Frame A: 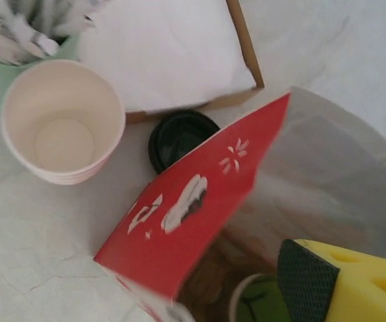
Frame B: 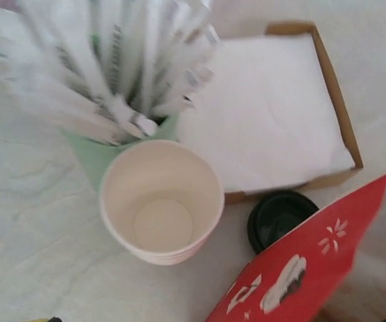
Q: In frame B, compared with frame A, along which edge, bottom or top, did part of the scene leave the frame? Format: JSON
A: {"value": "bottom"}
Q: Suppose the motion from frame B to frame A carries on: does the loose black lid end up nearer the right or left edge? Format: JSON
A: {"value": "left"}
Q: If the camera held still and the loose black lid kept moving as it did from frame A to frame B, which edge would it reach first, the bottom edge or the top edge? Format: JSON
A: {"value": "the bottom edge"}
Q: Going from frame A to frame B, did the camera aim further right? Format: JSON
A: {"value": "no"}
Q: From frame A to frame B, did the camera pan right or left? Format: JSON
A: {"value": "left"}
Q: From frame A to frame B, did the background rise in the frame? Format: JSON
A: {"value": "no"}
